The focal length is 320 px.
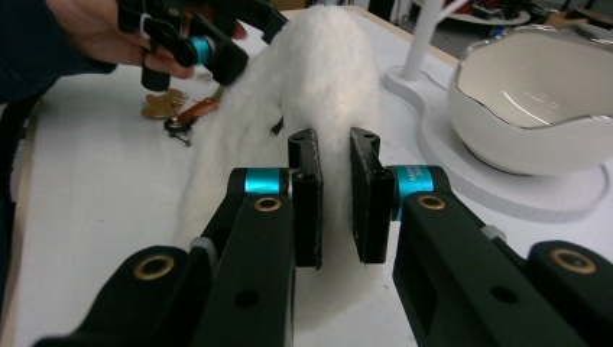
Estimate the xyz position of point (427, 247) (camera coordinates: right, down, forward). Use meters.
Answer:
(0.025, 0.015, 0.064)

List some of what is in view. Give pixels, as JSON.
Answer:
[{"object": "white fur", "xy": [318, 80]}]

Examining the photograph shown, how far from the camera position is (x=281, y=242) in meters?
0.062

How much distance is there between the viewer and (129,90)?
0.345 m

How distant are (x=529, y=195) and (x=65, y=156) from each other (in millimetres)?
385

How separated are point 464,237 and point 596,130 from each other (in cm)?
21.3

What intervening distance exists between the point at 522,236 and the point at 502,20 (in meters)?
3.139

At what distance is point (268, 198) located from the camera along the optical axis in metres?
0.077

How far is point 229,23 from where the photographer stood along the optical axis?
0.241m

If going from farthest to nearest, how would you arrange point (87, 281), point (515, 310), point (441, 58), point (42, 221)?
point (441, 58) > point (42, 221) > point (87, 281) > point (515, 310)

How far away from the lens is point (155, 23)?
17.5 cm

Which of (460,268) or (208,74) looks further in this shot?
(208,74)

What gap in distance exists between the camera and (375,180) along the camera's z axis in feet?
0.286

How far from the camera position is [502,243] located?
0.068 meters

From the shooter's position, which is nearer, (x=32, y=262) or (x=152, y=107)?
(x=32, y=262)

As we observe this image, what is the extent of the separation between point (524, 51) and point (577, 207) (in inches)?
5.64

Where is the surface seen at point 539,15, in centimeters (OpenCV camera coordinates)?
(206.5, -139.4, 275.3)

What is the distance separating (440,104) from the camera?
0.345m
